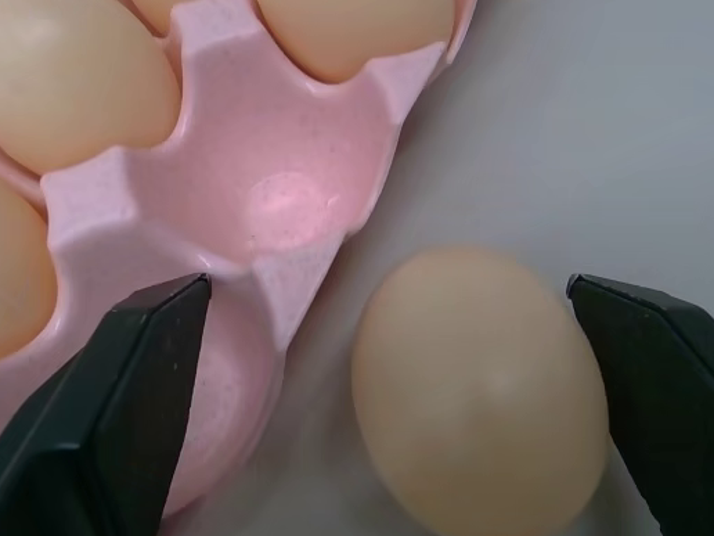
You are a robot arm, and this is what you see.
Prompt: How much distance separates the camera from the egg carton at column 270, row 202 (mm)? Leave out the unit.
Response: 125

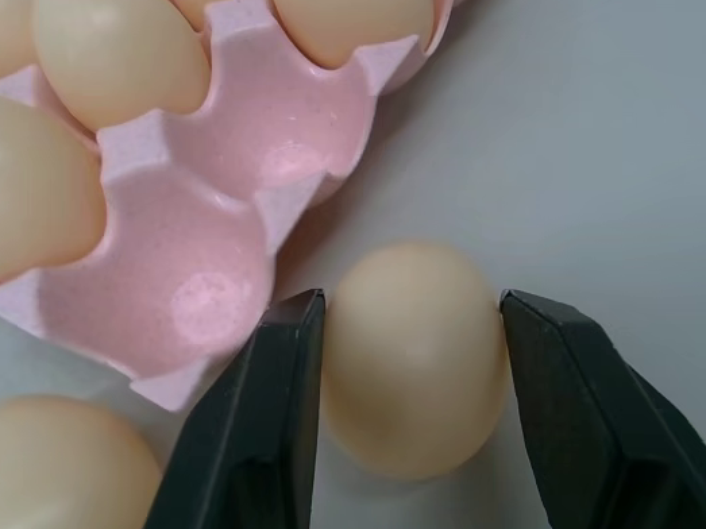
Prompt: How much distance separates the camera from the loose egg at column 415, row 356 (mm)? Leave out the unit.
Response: 91

